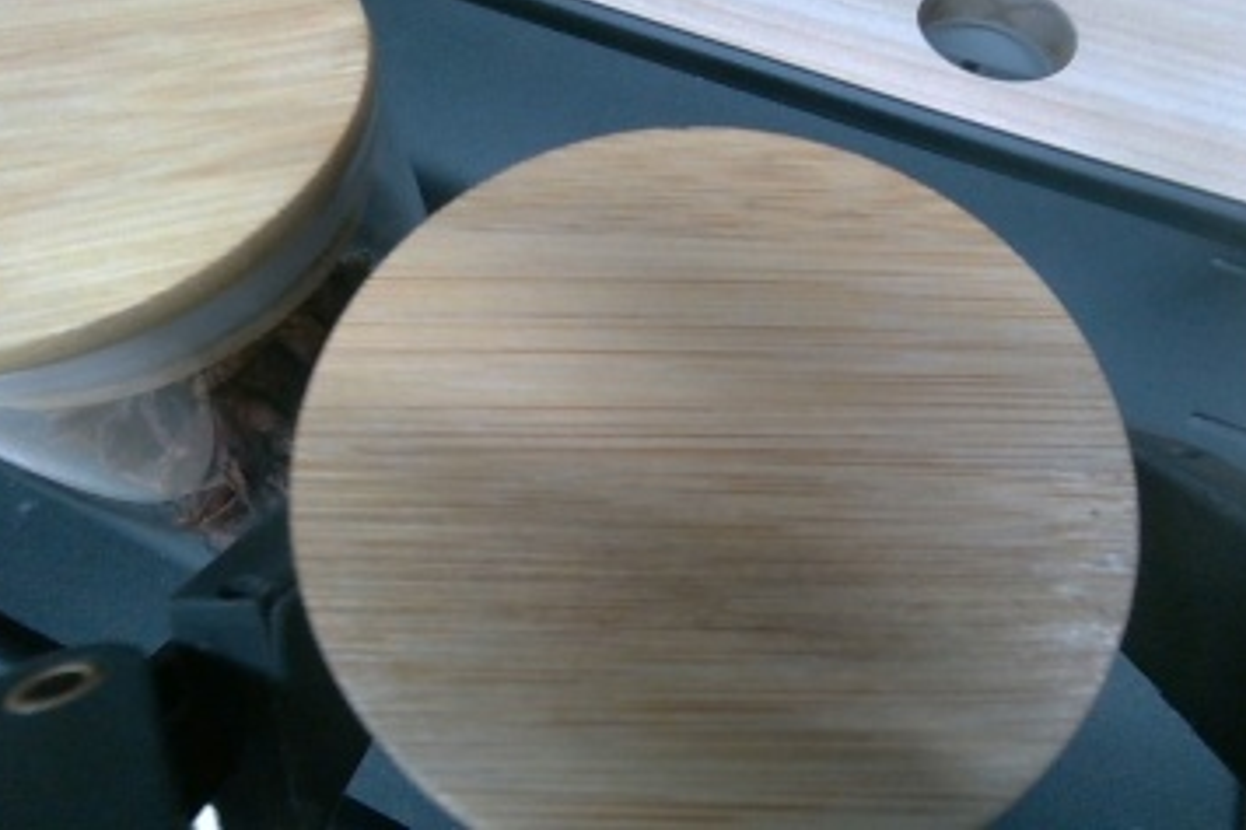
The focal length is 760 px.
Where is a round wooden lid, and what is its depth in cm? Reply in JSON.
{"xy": [719, 523], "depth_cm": 5.9}
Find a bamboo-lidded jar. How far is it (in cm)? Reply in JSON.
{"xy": [173, 183], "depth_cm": 7.1}
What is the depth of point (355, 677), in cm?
4.8
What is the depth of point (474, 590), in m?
0.05
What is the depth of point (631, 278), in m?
0.07
